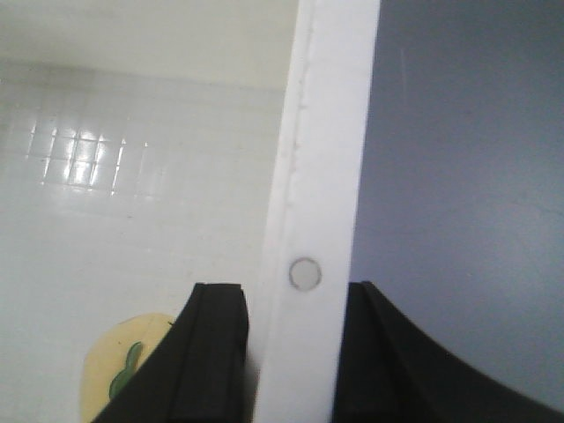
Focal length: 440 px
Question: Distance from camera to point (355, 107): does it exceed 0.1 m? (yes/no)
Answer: no

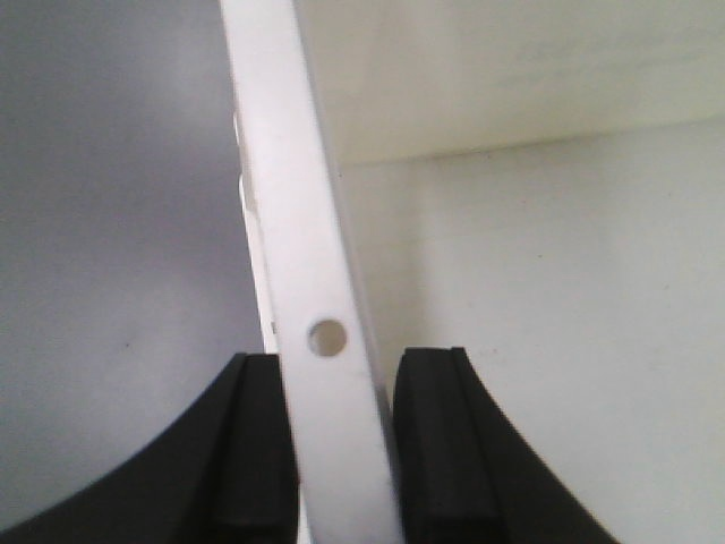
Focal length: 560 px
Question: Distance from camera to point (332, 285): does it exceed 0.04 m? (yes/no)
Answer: yes

